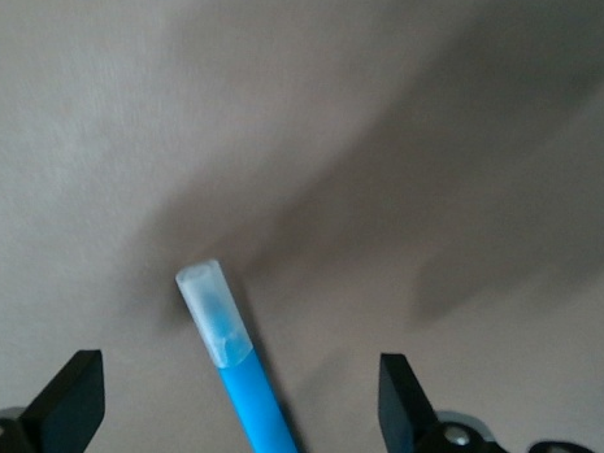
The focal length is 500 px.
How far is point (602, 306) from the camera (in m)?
0.179
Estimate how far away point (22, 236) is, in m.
0.177
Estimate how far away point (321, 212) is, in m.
0.172
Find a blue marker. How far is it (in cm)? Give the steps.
Position in the image: (251, 391)
Endpoints: (226, 391), (267, 374)
Apparent size = sqrt((267 - 226)^2 + (391 - 374)^2) = 44 px
Physical size: about 1.6 cm
Distance from the camera = focal length * physical size / apparent size = 500 * 1.6 / 44 = 18.2 cm
